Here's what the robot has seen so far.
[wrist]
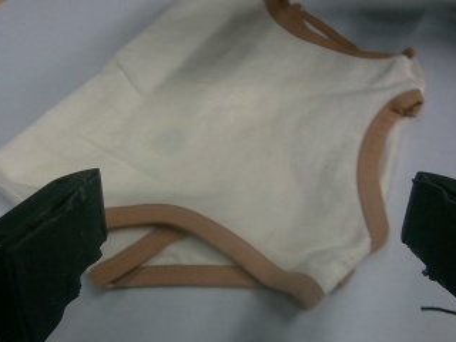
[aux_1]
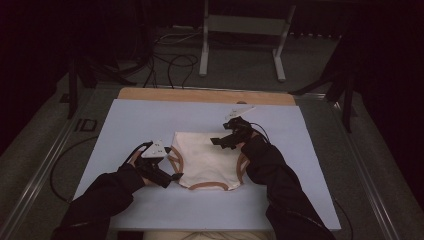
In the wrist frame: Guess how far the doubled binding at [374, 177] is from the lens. That's 0.188 meters.
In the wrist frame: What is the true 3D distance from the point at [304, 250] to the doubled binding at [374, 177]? Looks like 0.066 meters.
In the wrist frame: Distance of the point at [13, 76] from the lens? It's roughly 0.243 meters from the lens.
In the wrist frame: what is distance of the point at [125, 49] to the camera Looks like 0.262 meters.
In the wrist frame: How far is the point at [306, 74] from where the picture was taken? Looks like 0.243 meters.
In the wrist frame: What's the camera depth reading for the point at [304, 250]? Estimated at 0.164 meters.
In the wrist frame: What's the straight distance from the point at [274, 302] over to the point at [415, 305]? Best guess: 0.069 meters.
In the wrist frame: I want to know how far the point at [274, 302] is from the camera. 0.149 meters.
